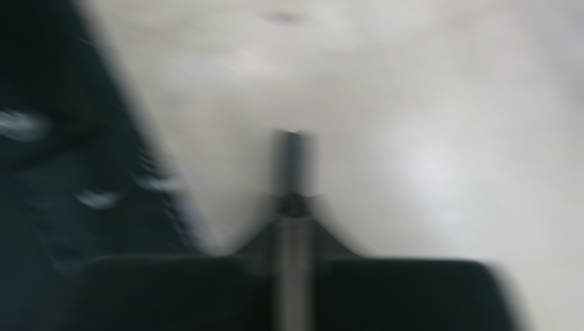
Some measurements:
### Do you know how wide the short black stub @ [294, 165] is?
about 11 millimetres

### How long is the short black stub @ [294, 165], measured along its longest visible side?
about 41 millimetres

